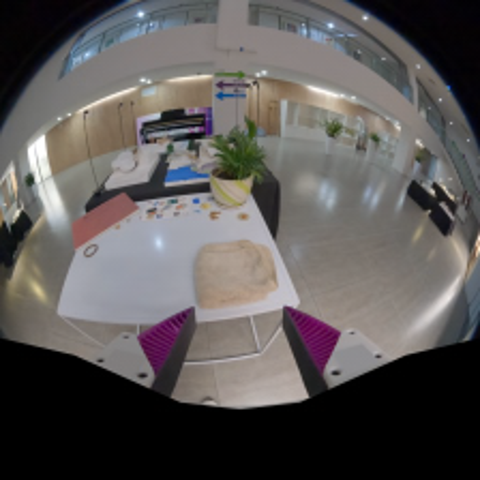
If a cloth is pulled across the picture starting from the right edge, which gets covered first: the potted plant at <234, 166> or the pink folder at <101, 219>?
the potted plant
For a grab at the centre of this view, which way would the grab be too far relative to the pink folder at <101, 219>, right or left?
right
